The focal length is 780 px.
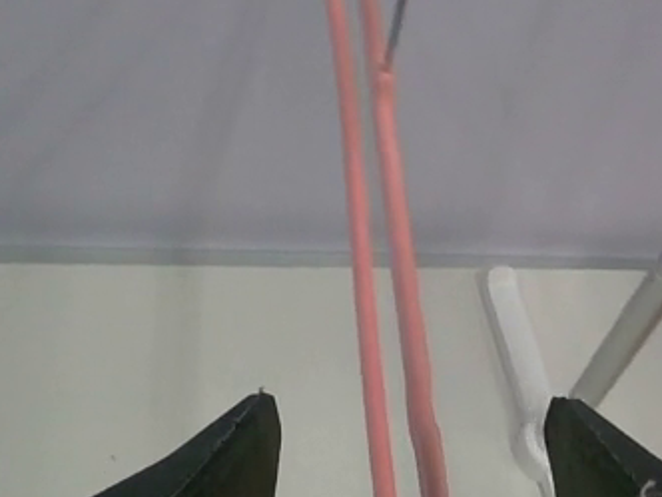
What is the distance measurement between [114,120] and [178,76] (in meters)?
0.07

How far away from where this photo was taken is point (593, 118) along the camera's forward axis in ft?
2.14

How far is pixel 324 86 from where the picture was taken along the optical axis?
0.61 m

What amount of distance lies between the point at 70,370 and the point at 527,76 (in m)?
0.43

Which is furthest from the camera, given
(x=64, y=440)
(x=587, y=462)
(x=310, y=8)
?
(x=64, y=440)

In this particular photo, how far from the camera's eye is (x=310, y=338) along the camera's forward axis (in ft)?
2.25

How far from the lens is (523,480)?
0.61 m

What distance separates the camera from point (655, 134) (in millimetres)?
671

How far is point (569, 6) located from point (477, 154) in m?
0.15

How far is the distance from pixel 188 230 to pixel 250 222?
56 millimetres

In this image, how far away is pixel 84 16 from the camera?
21.82 inches

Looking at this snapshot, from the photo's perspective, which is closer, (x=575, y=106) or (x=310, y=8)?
(x=310, y=8)

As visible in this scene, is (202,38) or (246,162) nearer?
(202,38)

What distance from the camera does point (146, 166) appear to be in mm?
666

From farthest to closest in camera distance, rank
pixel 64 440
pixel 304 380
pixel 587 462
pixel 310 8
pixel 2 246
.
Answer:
pixel 2 246
pixel 304 380
pixel 64 440
pixel 310 8
pixel 587 462

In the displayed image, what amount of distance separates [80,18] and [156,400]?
285mm

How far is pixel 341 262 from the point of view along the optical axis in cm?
74.9

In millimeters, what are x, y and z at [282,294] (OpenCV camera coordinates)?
(-43, 42, 715)

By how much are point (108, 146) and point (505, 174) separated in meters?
0.34

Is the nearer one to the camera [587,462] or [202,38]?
[587,462]

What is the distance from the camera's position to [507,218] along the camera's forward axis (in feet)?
2.44

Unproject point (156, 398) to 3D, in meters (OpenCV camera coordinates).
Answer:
(-0.138, 0.121, 0.635)

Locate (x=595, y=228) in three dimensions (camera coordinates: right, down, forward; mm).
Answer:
(268, -21, 768)
